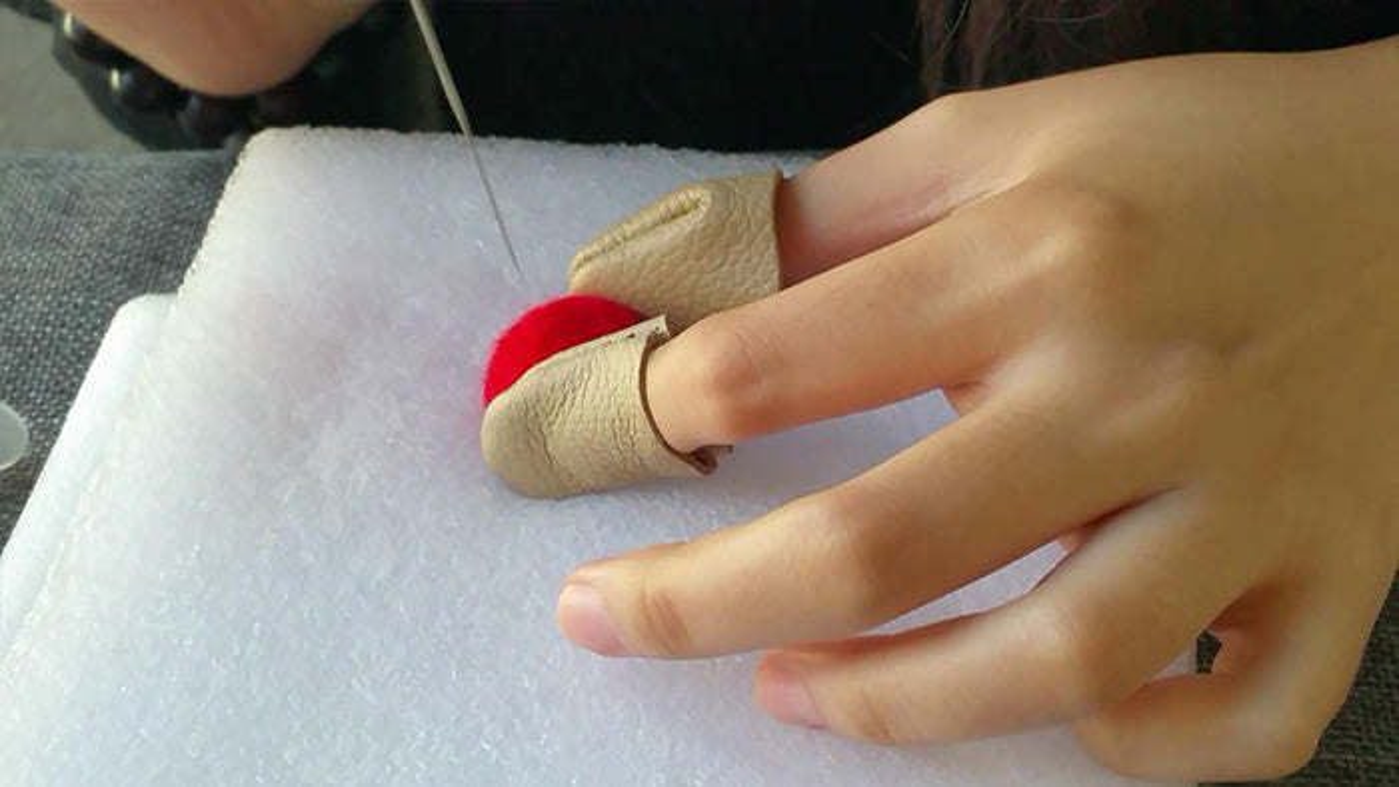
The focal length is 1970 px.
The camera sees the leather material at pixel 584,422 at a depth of 25.3 cm.
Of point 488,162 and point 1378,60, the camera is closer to point 1378,60.
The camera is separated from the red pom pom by 26.4 cm.
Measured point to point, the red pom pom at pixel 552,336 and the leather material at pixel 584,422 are 1.6 cm apart.
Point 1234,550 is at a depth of 23.4 cm.
